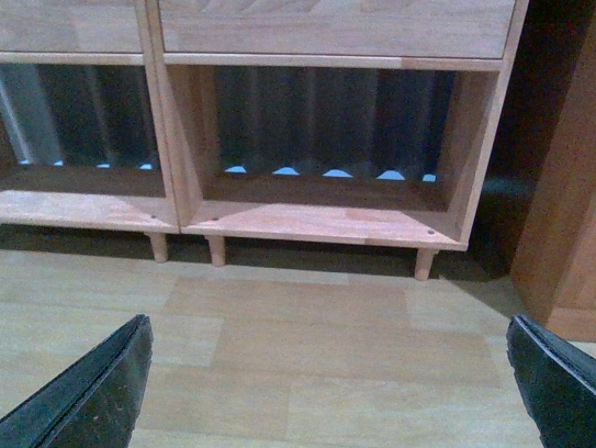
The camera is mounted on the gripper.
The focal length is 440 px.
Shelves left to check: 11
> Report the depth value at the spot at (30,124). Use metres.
1.145
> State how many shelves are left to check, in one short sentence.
There are 11 shelves left to check.
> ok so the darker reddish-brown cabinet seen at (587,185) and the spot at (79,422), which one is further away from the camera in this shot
darker reddish-brown cabinet seen at (587,185)
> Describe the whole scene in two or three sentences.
Light wooden furniture with open lower shelves stands on short legs on a pale wood-look floor, with a darker brown wooden piece at the right. Behind the open shelves is a dark, ridged surface with small patches of blue along the bottom. Two dark gripper fingers reach in from the lower corners.
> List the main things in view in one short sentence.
I can see light wooden shelving units, a darker brown wooden piece, a pale floor and two dark gripper fingers.
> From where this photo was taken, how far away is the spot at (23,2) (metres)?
0.719
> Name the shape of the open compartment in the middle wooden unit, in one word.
Rectangular
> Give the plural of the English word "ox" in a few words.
The plural is "oxen".
